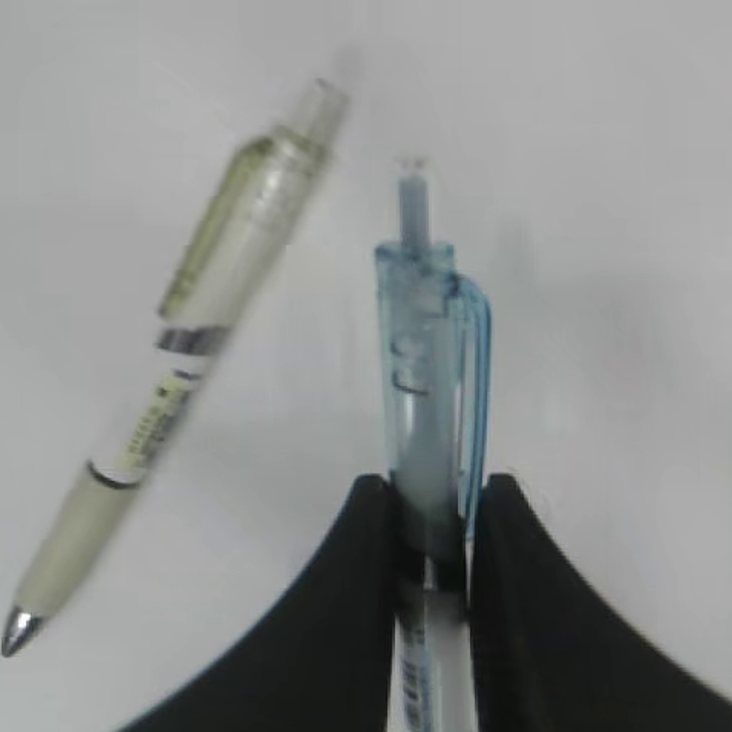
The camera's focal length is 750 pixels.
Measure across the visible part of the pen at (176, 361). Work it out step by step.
Real size ~ 14.5 cm
Opposite edges: (39, 630), (321, 79)
Size in the image = sqrt((321 - 39)**2 + (630 - 79)**2) = 619 px
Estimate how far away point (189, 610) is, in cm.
18.5
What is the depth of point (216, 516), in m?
0.178
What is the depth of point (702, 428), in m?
0.172
